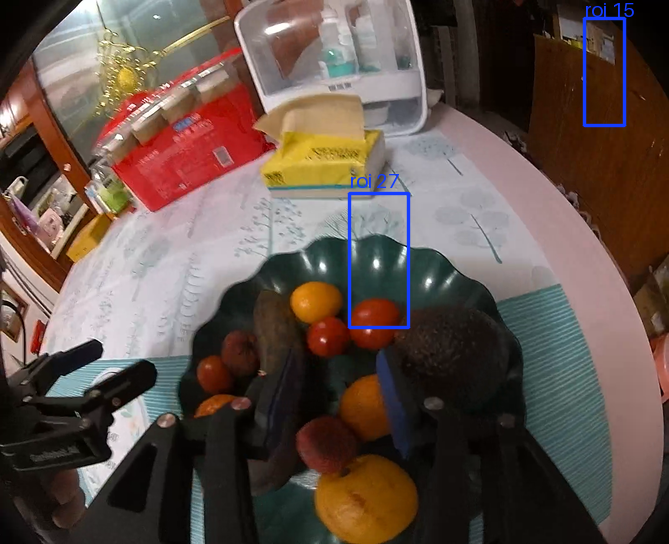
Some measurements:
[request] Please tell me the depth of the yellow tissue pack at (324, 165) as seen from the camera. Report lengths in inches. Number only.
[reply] 10.0
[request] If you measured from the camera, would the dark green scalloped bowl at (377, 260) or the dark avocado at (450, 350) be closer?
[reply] dark avocado
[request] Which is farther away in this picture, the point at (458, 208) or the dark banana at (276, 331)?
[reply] point at (458, 208)
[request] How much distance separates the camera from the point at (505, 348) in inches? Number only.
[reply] 4.1
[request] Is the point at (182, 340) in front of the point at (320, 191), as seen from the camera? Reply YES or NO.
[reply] YES
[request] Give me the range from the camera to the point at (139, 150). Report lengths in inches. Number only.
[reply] 12.2
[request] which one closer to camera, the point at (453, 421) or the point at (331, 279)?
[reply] point at (453, 421)
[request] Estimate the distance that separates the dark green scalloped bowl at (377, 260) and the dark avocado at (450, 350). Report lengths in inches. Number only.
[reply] 4.0
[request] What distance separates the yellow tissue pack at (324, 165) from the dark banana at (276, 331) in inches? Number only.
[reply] 7.1
